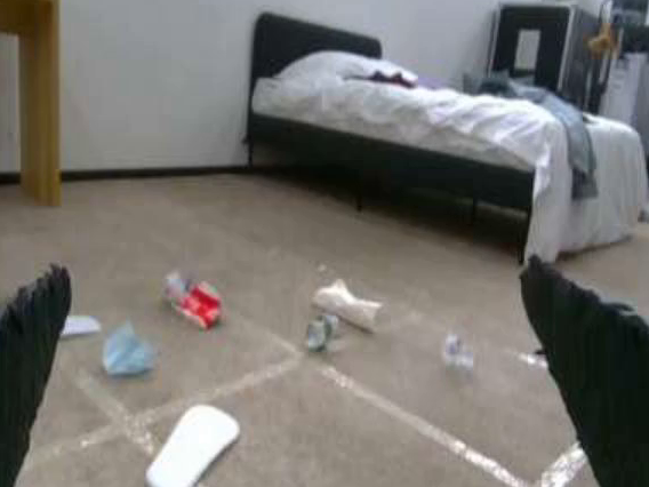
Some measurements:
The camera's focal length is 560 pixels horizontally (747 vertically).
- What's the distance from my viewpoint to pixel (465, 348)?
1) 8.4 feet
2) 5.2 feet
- 2
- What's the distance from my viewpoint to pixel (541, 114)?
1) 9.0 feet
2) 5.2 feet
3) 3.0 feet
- 1
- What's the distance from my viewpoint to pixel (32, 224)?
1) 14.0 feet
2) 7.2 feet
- 2
